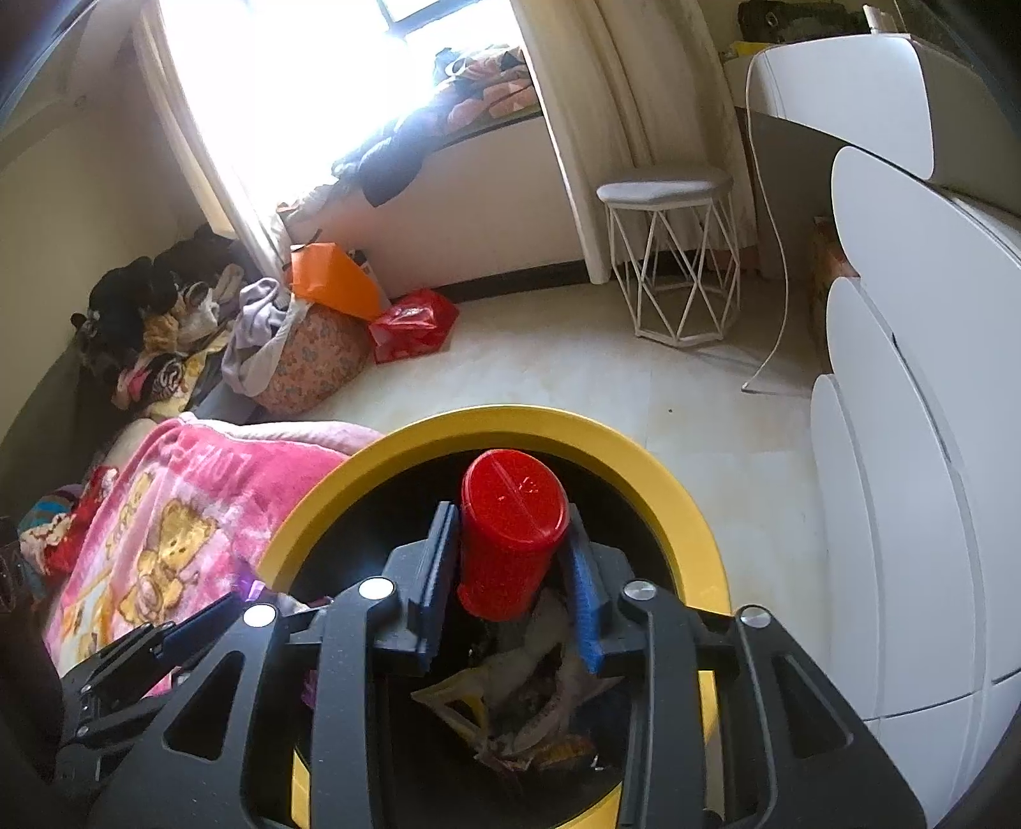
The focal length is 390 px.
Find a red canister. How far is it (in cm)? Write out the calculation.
Pixel: (511, 536)
Opposite edges: (462, 534), (565, 537)
Size in pixels = √((565 − 462)² + (537 − 534)²) = 103 px
Physical size ≈ 2.8 cm
Depth = focal length × physical size / size in pixels = 390 × 2.8 / 103 = 10.6 cm
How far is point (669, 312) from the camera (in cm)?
104.6
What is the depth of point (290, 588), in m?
0.214
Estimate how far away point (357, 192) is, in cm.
131.6
